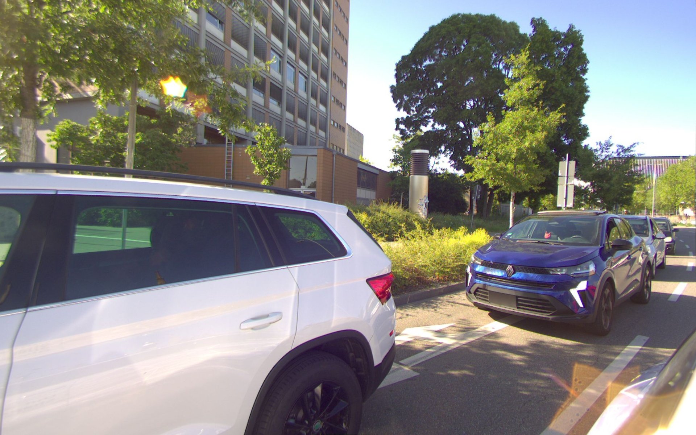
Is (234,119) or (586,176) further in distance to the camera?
(586,176)

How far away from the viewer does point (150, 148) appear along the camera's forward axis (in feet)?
64.3

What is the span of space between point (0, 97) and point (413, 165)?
16.4 meters

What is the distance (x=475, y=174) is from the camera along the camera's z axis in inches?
469

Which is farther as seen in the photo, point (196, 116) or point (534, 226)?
point (534, 226)

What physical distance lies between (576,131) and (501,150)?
2327 cm

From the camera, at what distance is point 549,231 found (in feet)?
19.0

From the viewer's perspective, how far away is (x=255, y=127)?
487 cm

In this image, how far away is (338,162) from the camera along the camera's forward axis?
82.1 feet

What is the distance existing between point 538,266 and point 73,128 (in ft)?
75.8

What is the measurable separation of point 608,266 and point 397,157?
1849cm

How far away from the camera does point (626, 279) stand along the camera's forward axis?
17.1 feet

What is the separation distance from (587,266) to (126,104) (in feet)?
19.0

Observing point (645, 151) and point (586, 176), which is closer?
point (586, 176)

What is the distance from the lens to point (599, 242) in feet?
16.4

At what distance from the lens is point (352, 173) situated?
27.6 meters

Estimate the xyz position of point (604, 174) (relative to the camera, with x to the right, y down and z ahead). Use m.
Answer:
(13.91, -1.98, 19.20)

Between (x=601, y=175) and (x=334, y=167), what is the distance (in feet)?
50.6

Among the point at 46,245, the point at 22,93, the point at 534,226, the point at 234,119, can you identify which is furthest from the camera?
the point at 534,226

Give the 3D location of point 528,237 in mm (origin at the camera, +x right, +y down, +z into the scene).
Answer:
(2882, 360, 5599)

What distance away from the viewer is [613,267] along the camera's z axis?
15.5 feet

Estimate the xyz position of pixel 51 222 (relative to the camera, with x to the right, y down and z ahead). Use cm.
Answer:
(-107, 3, 131)

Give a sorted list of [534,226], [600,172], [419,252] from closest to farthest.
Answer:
[534,226] → [419,252] → [600,172]
